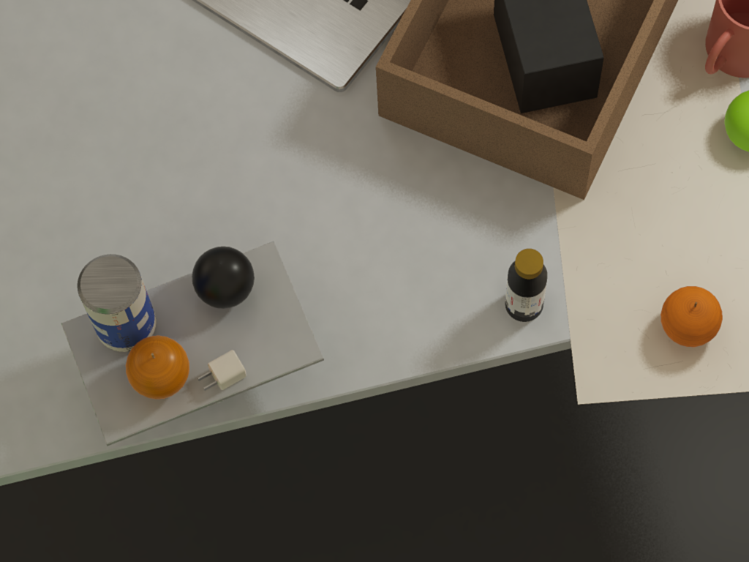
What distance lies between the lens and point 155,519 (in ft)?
9.293

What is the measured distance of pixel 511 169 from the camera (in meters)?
2.235

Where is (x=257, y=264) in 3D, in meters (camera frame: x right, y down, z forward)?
(-0.128, -0.018, 2.120)

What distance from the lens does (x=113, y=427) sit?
2.055 m

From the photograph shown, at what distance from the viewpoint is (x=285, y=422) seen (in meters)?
2.882

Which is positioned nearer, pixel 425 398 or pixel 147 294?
pixel 147 294

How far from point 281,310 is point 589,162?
0.373 m

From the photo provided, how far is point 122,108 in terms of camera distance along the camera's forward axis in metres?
2.282

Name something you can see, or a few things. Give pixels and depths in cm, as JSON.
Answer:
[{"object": "charger", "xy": [225, 370], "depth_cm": 205.0}, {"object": "mug", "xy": [728, 39], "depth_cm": 218.8}]

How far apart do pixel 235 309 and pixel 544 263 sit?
0.359 m

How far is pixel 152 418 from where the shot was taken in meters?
2.058

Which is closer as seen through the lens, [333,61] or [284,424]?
[333,61]

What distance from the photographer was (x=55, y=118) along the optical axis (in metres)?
2.280

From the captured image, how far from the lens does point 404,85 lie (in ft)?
7.105

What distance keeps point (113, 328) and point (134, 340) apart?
0.165 feet

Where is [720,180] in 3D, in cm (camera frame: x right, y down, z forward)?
(39.6, -11.5, 222.6)

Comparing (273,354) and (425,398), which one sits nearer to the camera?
(273,354)

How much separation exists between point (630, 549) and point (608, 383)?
72.1 centimetres
